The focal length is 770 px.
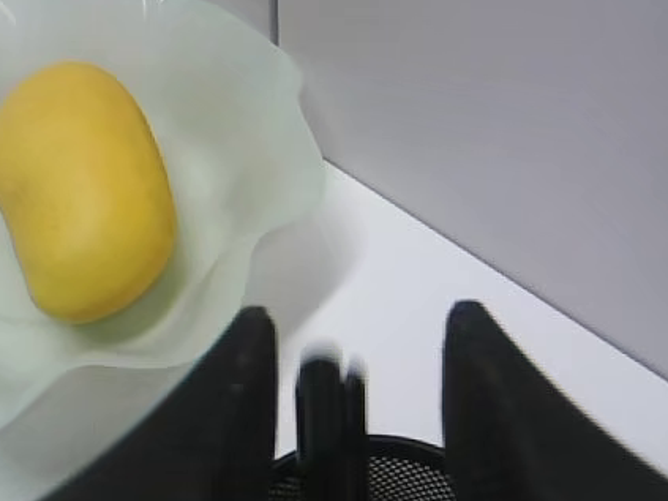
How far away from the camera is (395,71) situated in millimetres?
339

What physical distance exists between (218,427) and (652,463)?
271 mm

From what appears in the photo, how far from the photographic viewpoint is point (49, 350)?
0.337m

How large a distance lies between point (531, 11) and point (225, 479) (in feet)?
0.771

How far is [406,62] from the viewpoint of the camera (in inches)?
13.02

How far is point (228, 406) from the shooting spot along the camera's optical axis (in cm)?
9.0

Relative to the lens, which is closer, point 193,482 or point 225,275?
point 193,482

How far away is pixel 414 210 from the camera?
0.389 meters

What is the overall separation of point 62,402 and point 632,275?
238 millimetres

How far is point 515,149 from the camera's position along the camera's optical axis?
318 millimetres

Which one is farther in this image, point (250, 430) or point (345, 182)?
point (345, 182)

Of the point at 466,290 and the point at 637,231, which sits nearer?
the point at 637,231

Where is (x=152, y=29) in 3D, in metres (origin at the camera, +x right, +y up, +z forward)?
(-0.095, 0.116, 0.407)

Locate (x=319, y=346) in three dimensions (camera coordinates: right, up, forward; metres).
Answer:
(-0.006, -0.043, 0.347)

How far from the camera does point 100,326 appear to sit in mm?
345

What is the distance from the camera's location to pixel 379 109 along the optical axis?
36.2 centimetres

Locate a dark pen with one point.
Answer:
(322, 462)

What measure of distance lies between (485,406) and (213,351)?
1.41 inches
